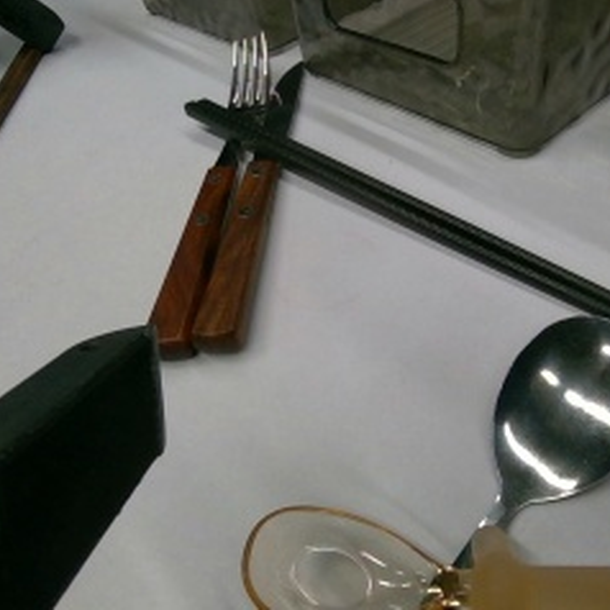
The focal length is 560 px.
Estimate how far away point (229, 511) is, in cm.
14.6
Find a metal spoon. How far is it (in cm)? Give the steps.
Location: (577, 393)
Opposite edges: (562, 498), (586, 318)
Apparent span = √((586 - 562)² + (498 - 318)²) = 182 px
Physical span ≈ 4.7 cm
Distance = focal length × physical span / apparent span = 560 × 4.7 / 182 = 14.5 cm
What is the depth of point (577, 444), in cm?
13.8
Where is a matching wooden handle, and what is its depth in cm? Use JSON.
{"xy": [219, 334], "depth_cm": 17.2}
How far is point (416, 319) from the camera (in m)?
0.18
